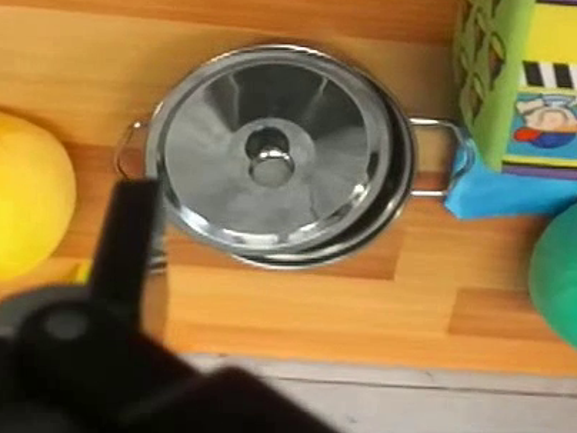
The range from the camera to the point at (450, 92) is 17.1 in.
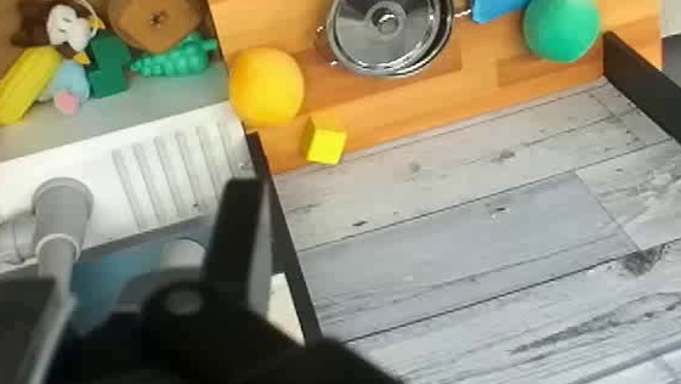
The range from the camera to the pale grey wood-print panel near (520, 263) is 25.9 in.
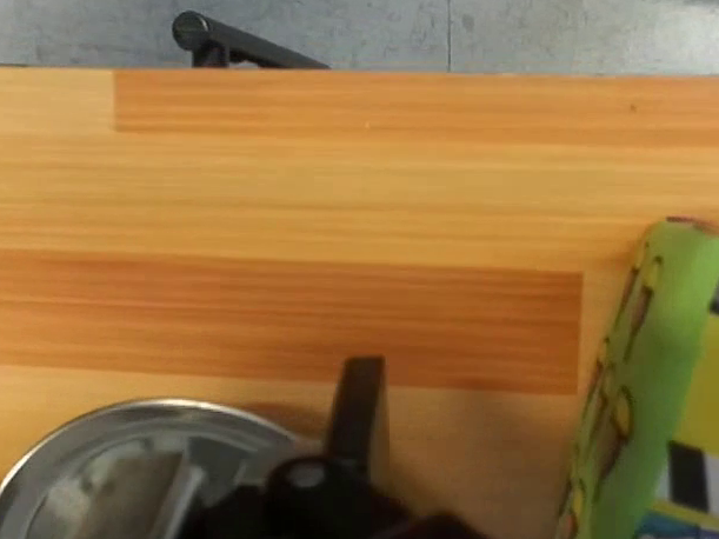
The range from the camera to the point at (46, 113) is 9.2 in.
